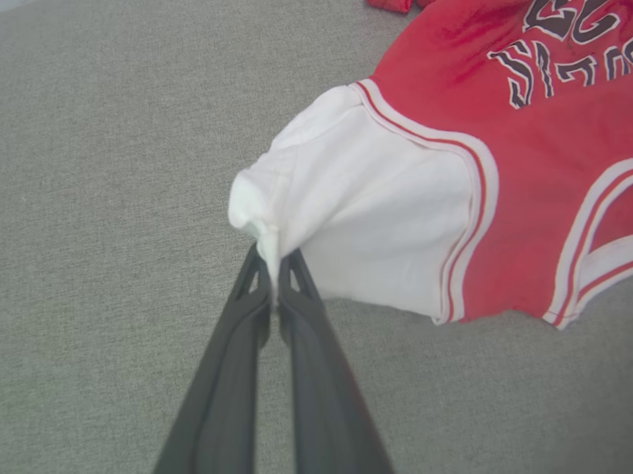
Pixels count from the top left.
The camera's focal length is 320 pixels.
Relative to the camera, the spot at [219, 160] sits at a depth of 21 centimeters.
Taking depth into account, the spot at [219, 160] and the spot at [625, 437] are 29 centimeters apart.
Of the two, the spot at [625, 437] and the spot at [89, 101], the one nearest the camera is the spot at [625, 437].
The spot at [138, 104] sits 23 centimeters from the camera.
